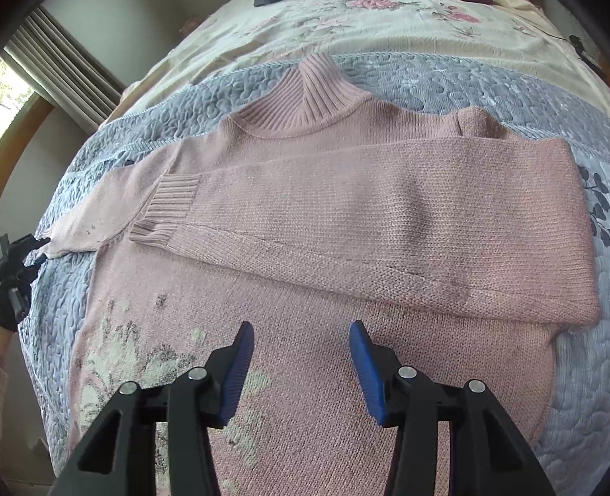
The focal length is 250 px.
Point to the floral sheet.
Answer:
[340,28]

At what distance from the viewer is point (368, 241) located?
0.153 metres

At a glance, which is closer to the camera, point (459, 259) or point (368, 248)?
point (459, 259)

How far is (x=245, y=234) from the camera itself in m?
0.186

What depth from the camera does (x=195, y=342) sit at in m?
0.157

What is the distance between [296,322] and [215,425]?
0.090m

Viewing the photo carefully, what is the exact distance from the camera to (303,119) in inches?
8.95

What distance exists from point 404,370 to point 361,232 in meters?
0.098

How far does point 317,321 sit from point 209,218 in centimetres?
13.6

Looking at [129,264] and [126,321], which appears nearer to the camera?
[126,321]

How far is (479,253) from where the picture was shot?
0.385ft

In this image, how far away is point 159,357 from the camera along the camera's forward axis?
0.157 meters

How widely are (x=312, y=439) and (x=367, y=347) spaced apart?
0.233 feet

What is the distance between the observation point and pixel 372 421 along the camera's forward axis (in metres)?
0.104

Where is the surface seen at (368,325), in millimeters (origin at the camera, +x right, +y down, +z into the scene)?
(37, 44, 132)

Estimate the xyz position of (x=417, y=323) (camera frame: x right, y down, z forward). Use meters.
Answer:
(0.064, 0.041, 0.123)

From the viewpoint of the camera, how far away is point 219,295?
0.556ft

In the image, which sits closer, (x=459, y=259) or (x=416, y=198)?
(x=459, y=259)
